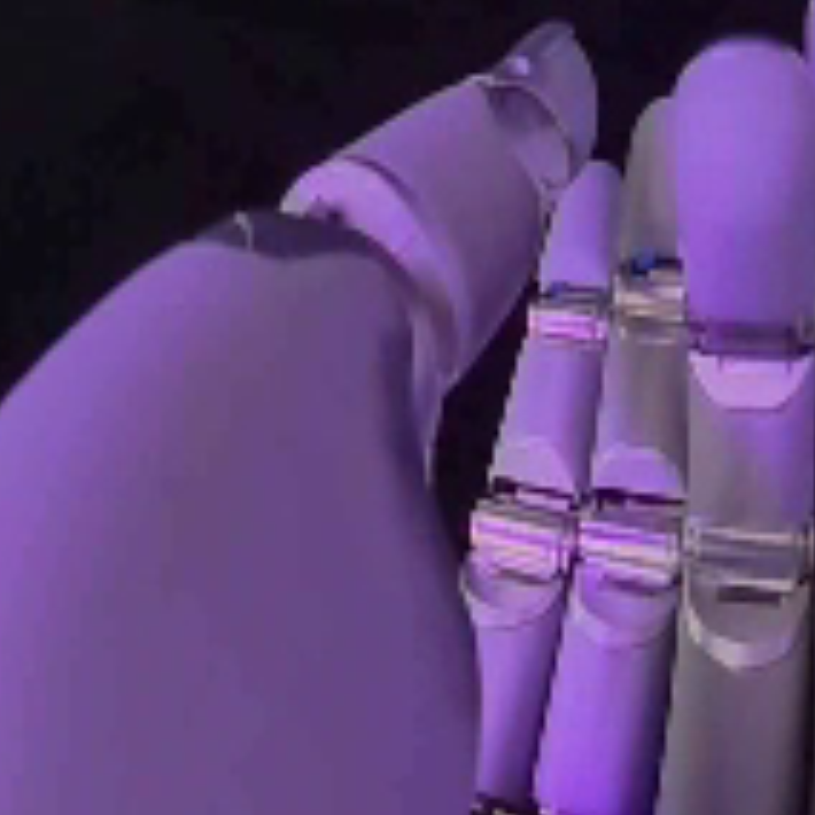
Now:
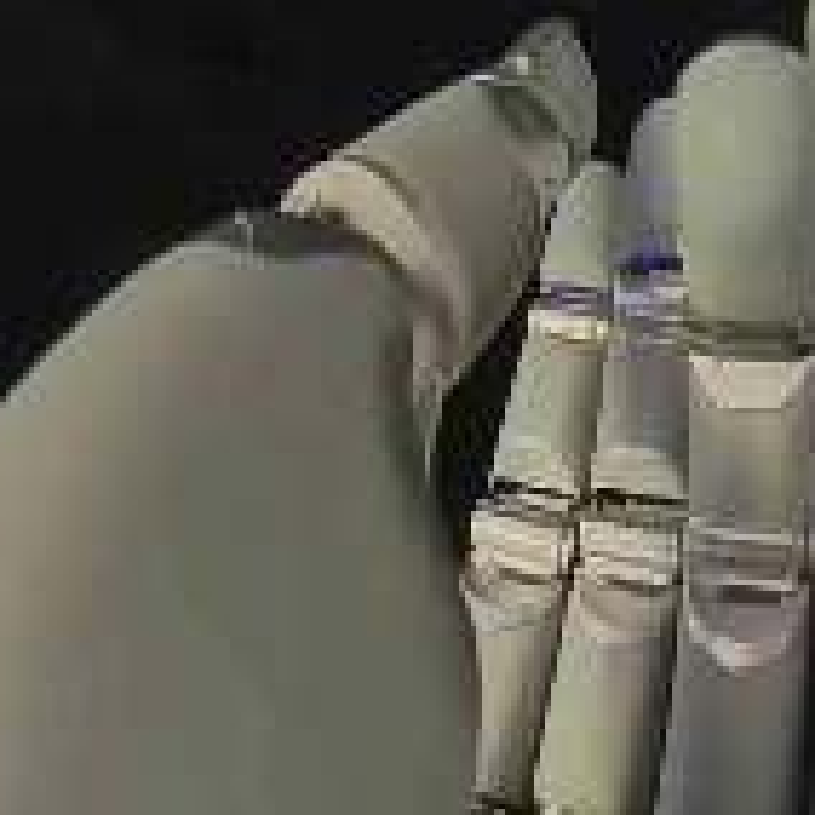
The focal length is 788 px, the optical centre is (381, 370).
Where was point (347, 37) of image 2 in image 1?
out of view
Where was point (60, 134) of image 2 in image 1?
[73, 94]
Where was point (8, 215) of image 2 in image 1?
[23, 176]
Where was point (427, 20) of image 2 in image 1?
out of view
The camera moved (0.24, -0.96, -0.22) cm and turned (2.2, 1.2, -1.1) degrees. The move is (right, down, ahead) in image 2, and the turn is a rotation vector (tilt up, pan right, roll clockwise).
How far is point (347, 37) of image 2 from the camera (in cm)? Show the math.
In image 1: out of view, so can't triangulate
Depth ~ 73.8 cm
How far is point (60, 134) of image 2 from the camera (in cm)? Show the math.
In image 1: (73, 94)
Lens distortion: too large to triangulate
Depth ~ 71.4 cm
